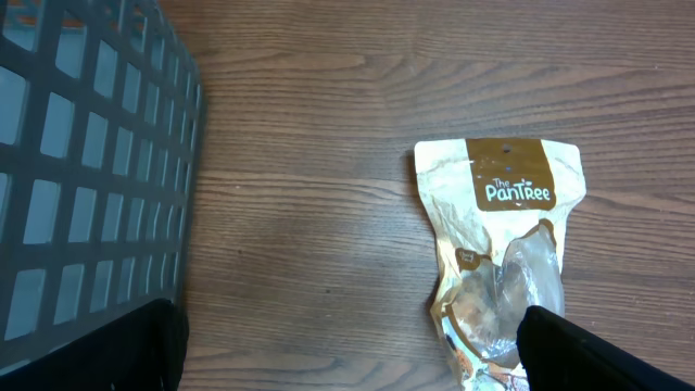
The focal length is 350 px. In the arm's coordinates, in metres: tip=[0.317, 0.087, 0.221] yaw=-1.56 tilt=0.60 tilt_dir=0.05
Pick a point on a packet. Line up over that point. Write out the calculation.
Packet: at (501, 185)
Going straight down, the gripper lands at: (355, 268)
Offset right in the picture ≈ 0.119 m
Offset up in the picture ≈ 0.071 m
Picture right, in the arm's axes = (cos(yaw), sin(yaw)) = (cos(-1.56), sin(-1.56)) = (0.011, -1.000)
Picture up, in the arm's axes = (-sin(yaw), cos(yaw)) = (1.000, 0.011)
Move = offset right × picture right + offset up × picture up = 0.119 × (0.011, -1.000) + 0.071 × (1.000, 0.011) = (0.072, -0.118) m
Target = tip + move = (0.317, 0.087) + (0.072, -0.118) = (0.389, -0.031) m
Distance to move = √(0.072² + (-0.118)²) = 0.138 m
Lined up to begin with (within 0.02 m)? 0.138 ≥ 0.02, so no
